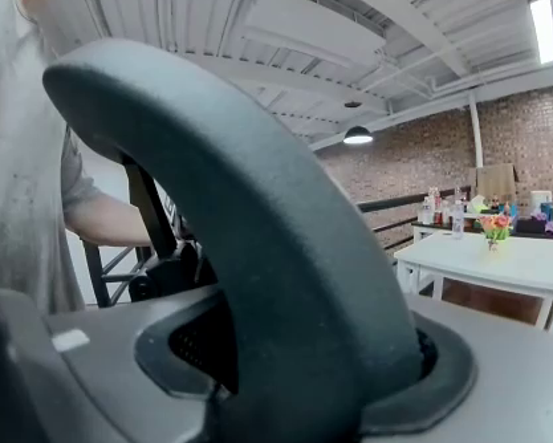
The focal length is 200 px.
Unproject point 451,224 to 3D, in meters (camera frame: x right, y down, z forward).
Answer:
(1.412, 0.076, 1.285)

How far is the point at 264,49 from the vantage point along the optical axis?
2142mm

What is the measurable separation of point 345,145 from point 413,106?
2.219 meters

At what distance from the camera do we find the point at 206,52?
214.0 cm

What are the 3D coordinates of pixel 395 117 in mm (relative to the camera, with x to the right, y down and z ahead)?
(2558, -2206, 3468)

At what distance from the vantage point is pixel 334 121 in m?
5.180

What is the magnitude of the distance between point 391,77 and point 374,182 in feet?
9.098

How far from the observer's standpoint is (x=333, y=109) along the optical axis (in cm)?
432.8

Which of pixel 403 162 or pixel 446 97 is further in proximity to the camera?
pixel 403 162

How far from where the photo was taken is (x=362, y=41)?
5.066ft

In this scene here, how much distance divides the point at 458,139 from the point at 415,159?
38.06 inches

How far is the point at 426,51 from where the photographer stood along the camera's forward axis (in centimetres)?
171.6

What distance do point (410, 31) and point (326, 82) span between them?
6.051 ft

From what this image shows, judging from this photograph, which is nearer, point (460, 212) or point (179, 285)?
point (179, 285)

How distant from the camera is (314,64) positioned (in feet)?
8.115

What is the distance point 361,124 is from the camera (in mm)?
4543

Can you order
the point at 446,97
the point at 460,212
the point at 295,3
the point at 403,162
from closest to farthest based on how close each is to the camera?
1. the point at 460,212
2. the point at 295,3
3. the point at 446,97
4. the point at 403,162

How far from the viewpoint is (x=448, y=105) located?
7.904 feet

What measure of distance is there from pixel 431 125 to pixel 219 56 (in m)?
3.962

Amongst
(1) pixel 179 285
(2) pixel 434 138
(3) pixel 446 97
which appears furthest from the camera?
(2) pixel 434 138

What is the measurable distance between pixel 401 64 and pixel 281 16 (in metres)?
2.132

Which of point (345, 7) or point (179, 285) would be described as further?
point (345, 7)

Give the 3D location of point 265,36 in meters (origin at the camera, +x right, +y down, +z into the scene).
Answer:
(-0.172, -1.909, 1.576)
